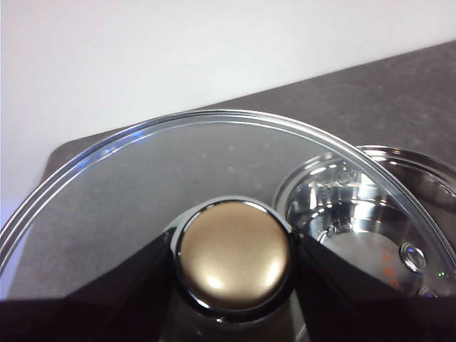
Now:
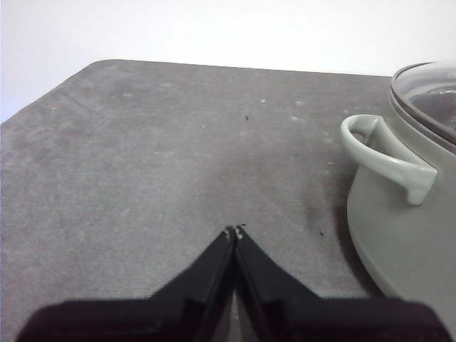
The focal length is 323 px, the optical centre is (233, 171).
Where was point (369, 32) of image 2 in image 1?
[270, 58]
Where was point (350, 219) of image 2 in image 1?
hidden
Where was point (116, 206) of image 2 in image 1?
hidden
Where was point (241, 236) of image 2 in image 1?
on the gripper
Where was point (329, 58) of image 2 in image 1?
[246, 86]
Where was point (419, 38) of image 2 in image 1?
[311, 48]
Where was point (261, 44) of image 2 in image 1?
[187, 94]
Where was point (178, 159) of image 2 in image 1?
hidden
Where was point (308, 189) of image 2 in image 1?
hidden
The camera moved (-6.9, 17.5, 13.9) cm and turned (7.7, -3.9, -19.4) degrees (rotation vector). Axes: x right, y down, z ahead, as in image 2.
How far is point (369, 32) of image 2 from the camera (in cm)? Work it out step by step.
Same point in image 1: (270, 58)
Lens distortion: small
With the camera's turn undone = (270, 58) rotated by (-7.7, 3.9, 19.4) degrees = (318, 125)
Parallax in y = 125 - 32 = 93 px
Pixels from centre = 125 - 171 = -46 px
Depth = (focal length × move down - pixels from centre × move ahead) / parallax = (323 × 17.5 - (-46) × 13.9) / 93 = (5652.5 - (-639.4)) / 93 = 6291.9 / 93 = 67.7 cm
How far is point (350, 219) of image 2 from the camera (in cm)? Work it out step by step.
Same point in image 1: hidden, so can't triangulate
Depth ≈ 27.1 cm
